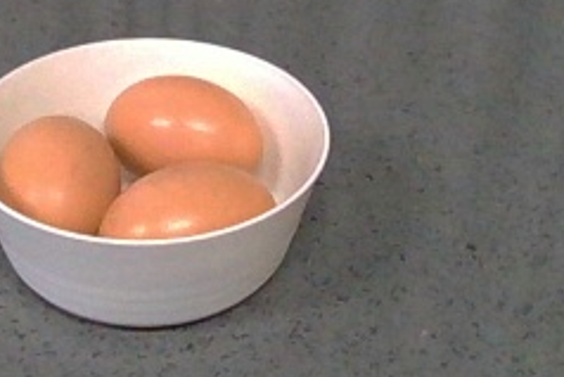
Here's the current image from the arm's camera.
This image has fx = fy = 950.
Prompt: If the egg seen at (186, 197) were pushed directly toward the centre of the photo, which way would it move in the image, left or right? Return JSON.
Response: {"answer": "right"}

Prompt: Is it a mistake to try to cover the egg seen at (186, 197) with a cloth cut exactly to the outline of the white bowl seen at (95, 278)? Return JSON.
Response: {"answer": "no"}

